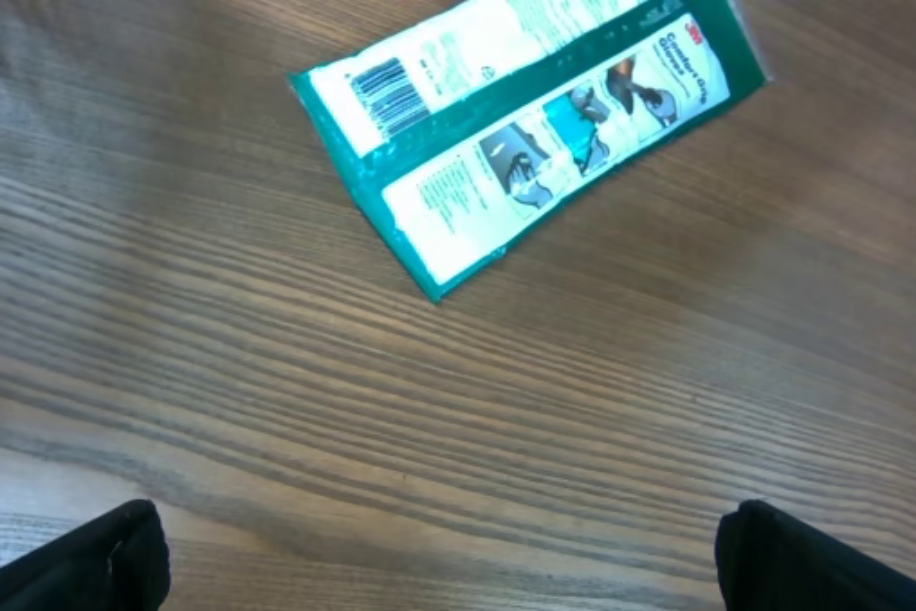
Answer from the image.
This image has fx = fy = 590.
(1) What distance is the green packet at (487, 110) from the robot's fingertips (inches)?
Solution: 11
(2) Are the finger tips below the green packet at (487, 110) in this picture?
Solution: yes
